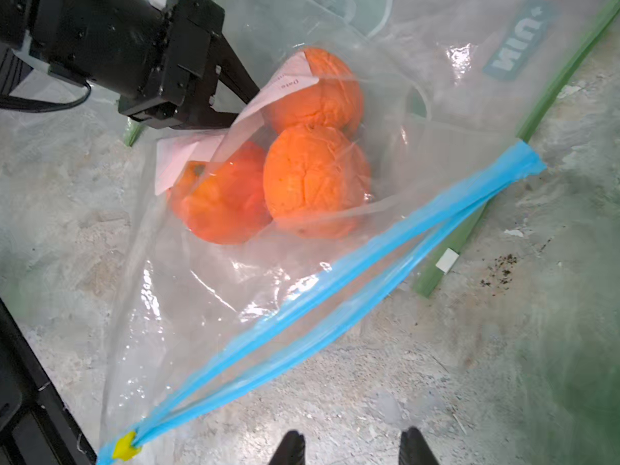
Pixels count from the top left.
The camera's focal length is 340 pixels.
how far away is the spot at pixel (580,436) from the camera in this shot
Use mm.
approx. 162 mm
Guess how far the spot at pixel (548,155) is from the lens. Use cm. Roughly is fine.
approx. 22 cm
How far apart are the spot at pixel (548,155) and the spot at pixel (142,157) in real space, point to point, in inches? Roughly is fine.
approx. 14 in
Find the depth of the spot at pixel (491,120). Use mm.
approx. 246 mm
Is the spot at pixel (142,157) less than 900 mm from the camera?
yes
